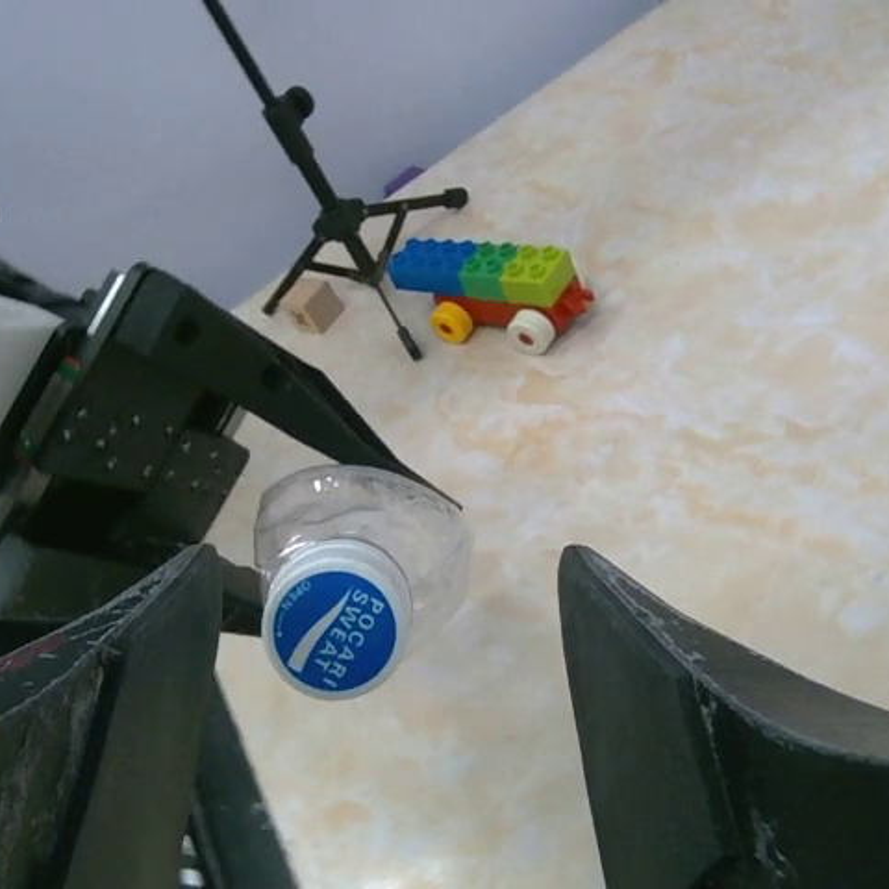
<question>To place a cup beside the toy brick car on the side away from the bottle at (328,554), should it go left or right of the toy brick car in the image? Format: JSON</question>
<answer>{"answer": "right"}</answer>
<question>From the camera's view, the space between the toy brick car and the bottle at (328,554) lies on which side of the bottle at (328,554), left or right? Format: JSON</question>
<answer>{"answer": "right"}</answer>
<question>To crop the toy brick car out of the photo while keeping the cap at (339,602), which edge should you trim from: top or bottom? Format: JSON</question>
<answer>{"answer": "top"}</answer>
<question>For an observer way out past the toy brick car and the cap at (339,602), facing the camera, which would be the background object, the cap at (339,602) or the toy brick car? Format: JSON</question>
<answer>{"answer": "the cap"}</answer>
